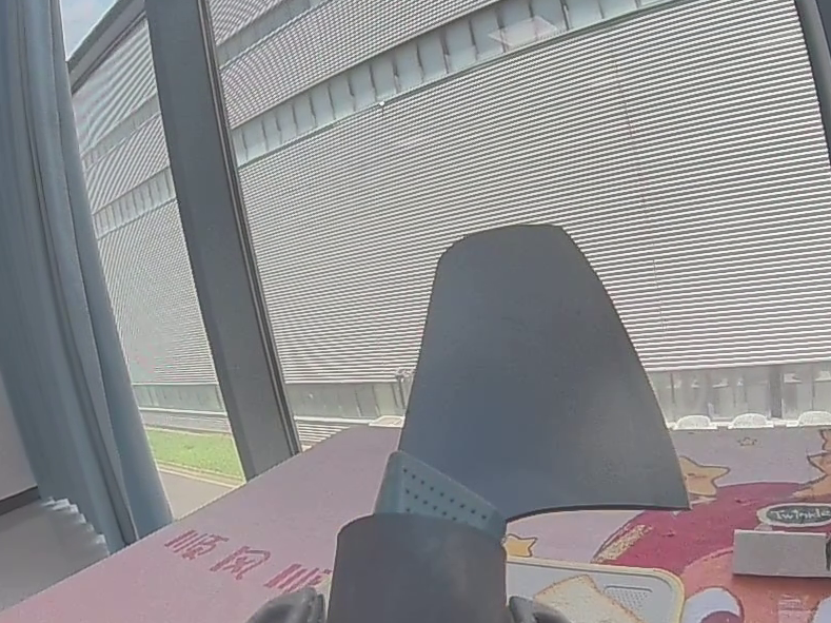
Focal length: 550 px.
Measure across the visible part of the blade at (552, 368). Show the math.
Real size ≈ 5.5 cm
Endpoints: (414, 378), (640, 363)
Apparent size = √((640 - 414)² + (378 - 363)²) = 226 px
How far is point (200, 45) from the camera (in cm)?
146.8
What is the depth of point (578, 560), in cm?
37.4
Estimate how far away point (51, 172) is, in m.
1.692
